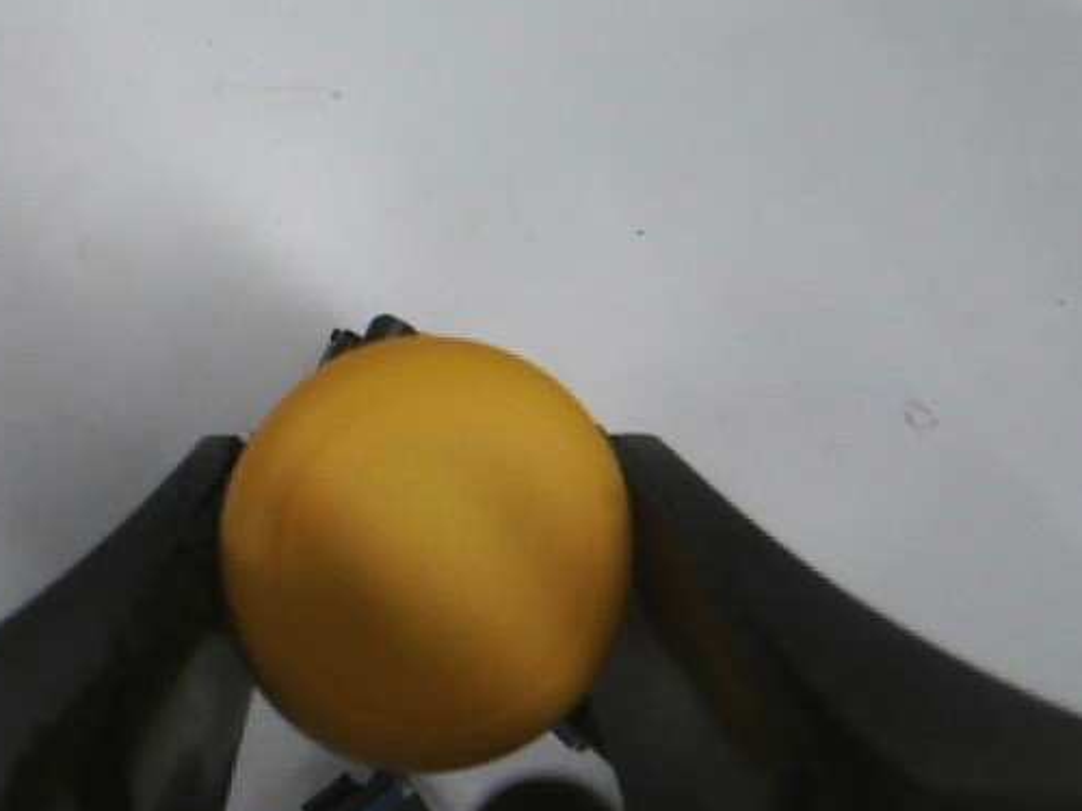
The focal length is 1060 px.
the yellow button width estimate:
3.9 cm
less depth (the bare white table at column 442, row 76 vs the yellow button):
The yellow button
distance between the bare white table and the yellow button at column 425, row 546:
13.2 cm
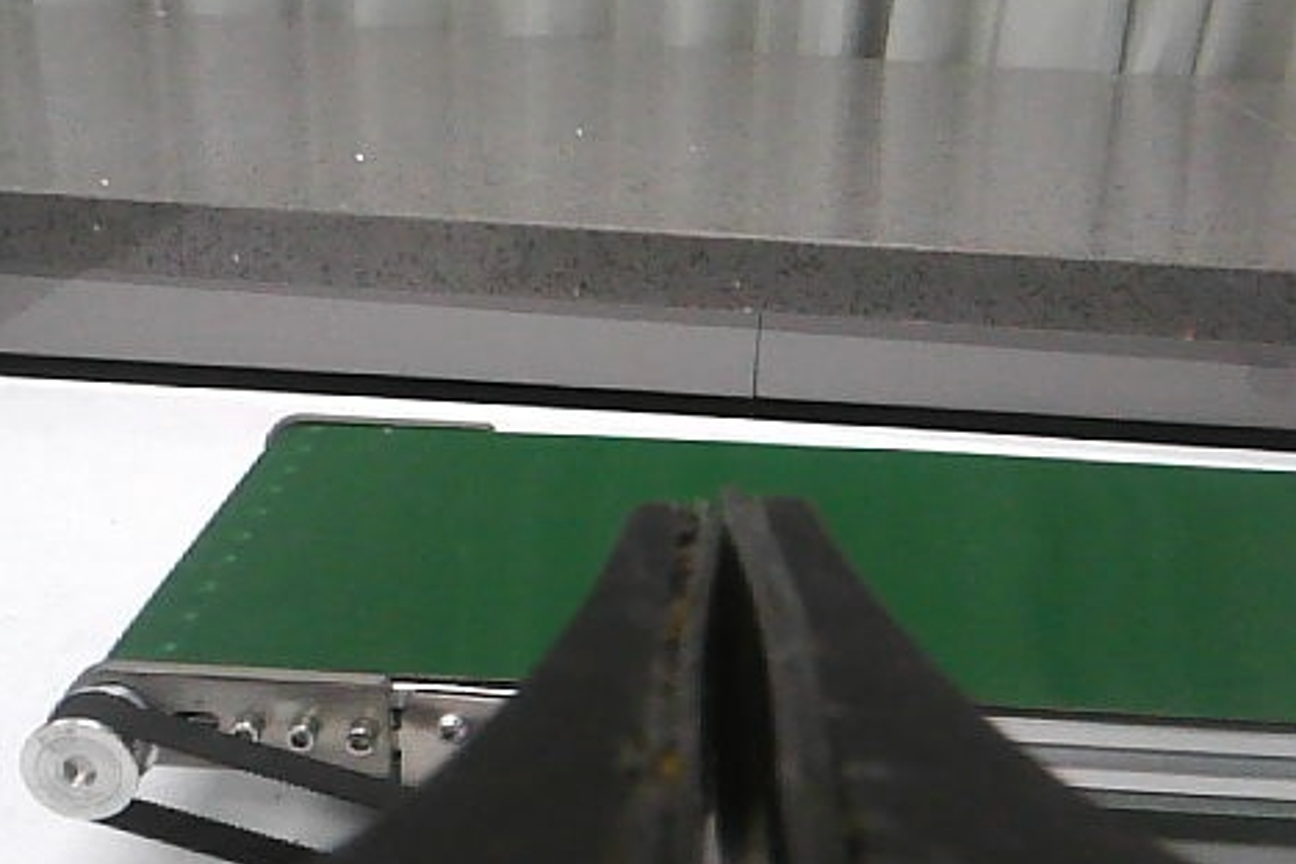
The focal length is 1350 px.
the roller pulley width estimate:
2.8 cm
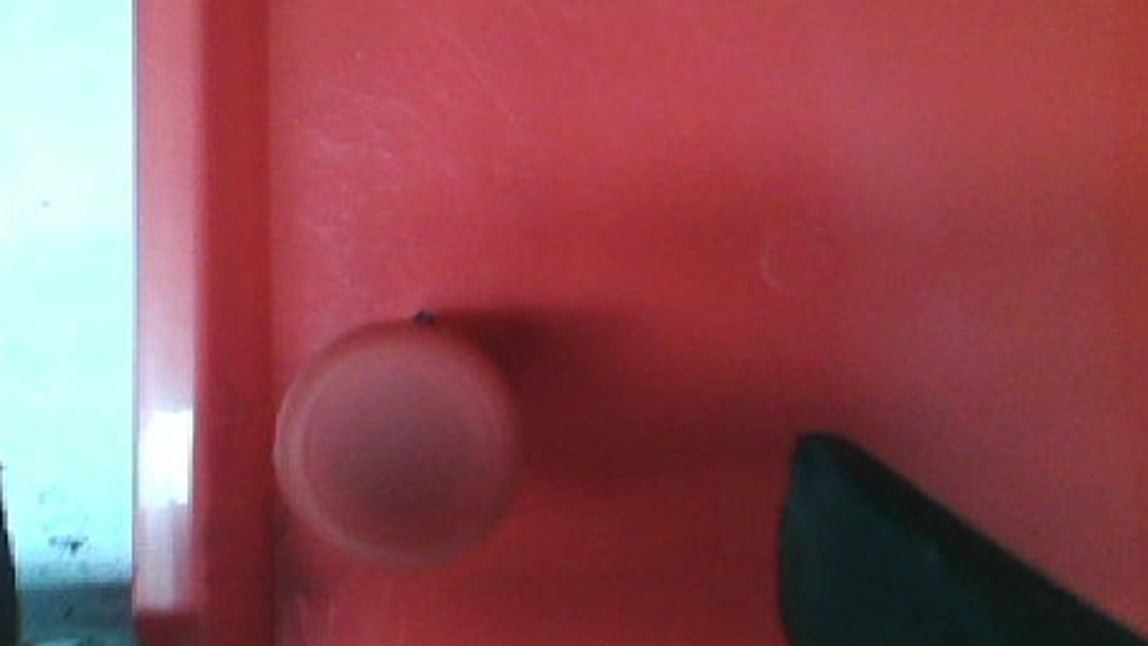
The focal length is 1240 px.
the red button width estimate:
3.6 cm
